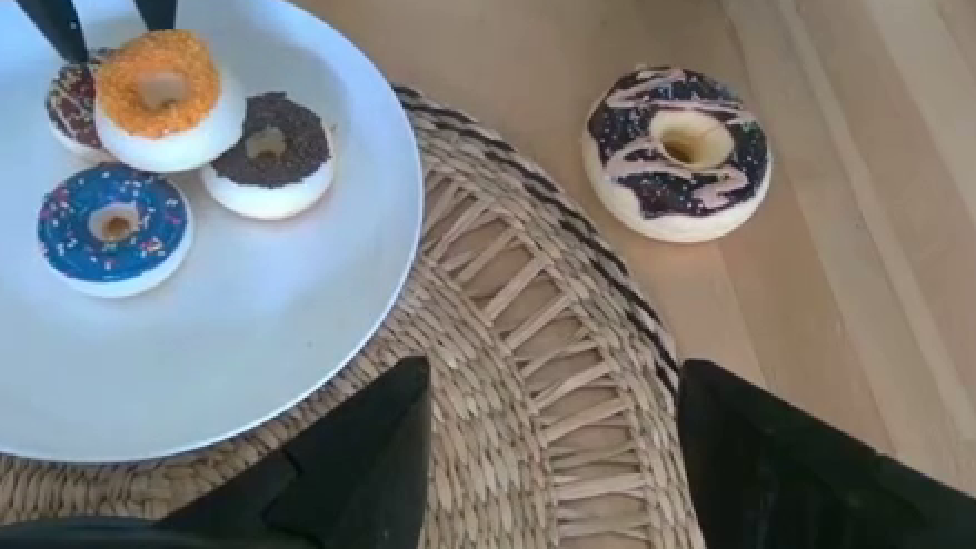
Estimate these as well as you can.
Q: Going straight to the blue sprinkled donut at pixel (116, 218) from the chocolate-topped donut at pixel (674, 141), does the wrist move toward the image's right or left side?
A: left
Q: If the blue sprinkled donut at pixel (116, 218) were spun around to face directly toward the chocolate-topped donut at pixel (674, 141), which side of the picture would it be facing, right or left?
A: right
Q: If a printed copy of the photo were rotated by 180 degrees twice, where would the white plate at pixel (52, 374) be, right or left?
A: left
